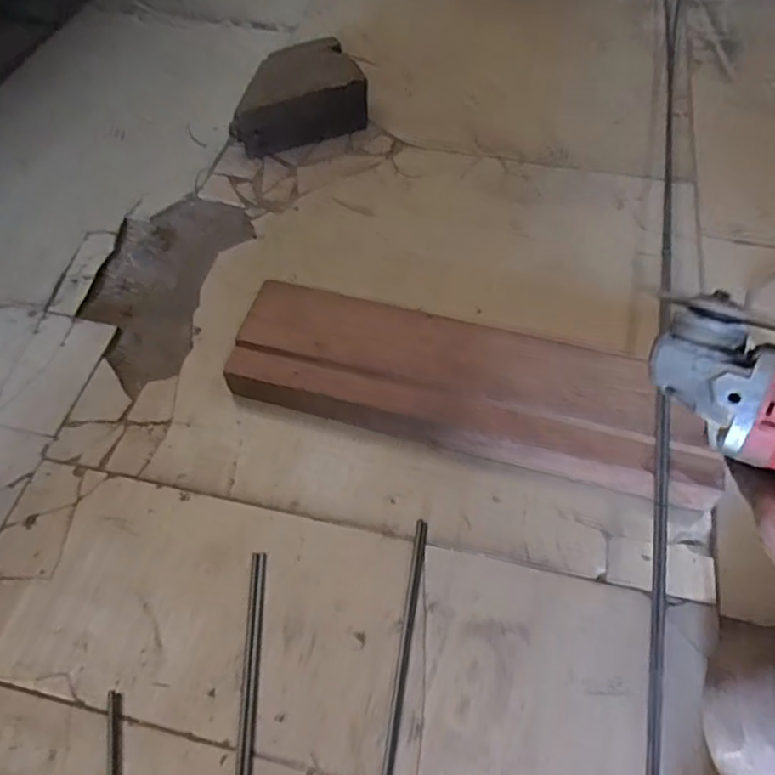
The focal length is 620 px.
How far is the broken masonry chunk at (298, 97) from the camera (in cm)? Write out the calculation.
Endpoints: (230, 123), (367, 86)
True span ≈ 18.4 cm
Span in the image = sqrt((367 - 230)^2 + (123 - 86)^2) = 142 px
Distance = focal length * true span / span in the image = 620 * 18.4 / 142 = 80.3 cm
